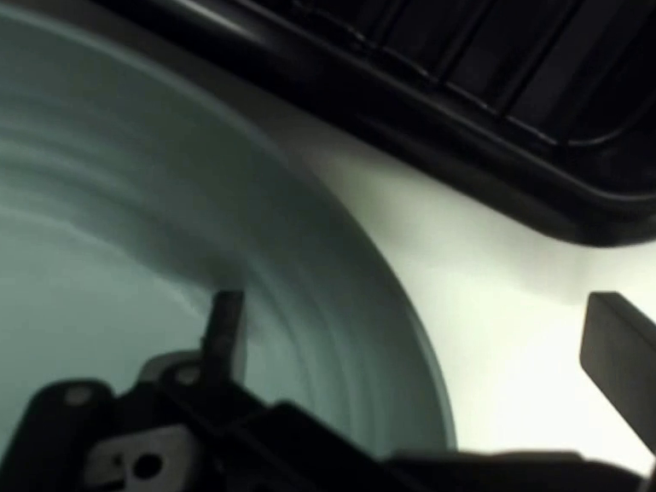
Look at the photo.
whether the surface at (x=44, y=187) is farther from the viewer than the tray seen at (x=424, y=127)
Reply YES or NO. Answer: YES
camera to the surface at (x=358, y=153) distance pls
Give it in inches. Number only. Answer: 6.2
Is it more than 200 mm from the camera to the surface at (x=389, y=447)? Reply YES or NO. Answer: NO
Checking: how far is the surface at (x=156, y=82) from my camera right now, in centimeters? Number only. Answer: 11.7
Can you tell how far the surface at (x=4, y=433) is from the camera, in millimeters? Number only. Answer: 183
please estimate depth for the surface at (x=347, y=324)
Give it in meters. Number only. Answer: 0.156
